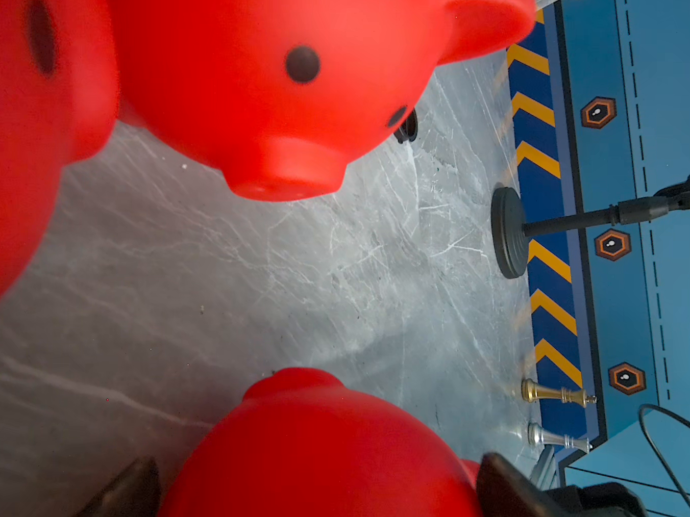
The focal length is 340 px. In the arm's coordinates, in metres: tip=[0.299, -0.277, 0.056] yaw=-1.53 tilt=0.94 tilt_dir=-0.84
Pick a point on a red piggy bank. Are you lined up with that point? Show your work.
Red piggy bank: at (274, 74)
Going straight down, the gripper lands at: (319, 474)
Error right in the image: about -0.028 m
Error up in the image: about 0.088 m
Image right, in the arm's axes = (cos(yaw), sin(yaw)) = (cos(-1.53), sin(-1.53)) = (0.041, -0.999)
Image up, in the arm's axes = (-sin(yaw), cos(yaw)) = (0.999, 0.041)
Move = error right * image right + error up * image up = -0.028 * (0.041, -0.999) + 0.088 * (0.999, 0.041) = (0.087, 0.032) m
Goal = tip + move = (0.299, -0.277) + (0.087, 0.032) = (0.386, -0.245) m
Length of the move = sqrt(0.087^2 + 0.032^2) = 0.093 m
Lined up (within 0.02 m)? 0.093 >= 0.02, so no
